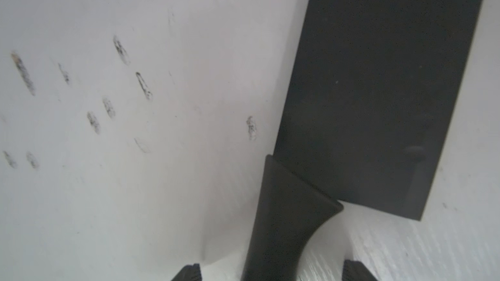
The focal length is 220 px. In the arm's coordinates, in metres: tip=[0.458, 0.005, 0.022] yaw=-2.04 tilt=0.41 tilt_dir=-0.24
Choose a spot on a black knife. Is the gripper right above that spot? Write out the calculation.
Black knife: at (379, 79)
Where the gripper would land: (254, 267)
Gap right in the image ≈ 0.051 m
Gap up in the image ≈ 0.076 m
Image right, in the arm's axes = (cos(yaw), sin(yaw)) = (cos(-2.04), sin(-2.04)) = (-0.452, -0.892)
Image up, in the arm's axes = (-sin(yaw), cos(yaw)) = (0.892, -0.452)
Move = gap right × image right + gap up × image up = 0.051 × (-0.452, -0.892) + 0.076 × (0.892, -0.452) = (0.045, -0.080) m
Goal = tip + move = (0.458, 0.005) + (0.045, -0.080) = (0.503, -0.075) m
Distance to move = √(0.045² + (-0.080)²) = 0.092 m
Lined up (within 0.02 m)? 0.092 ≥ 0.02, so no
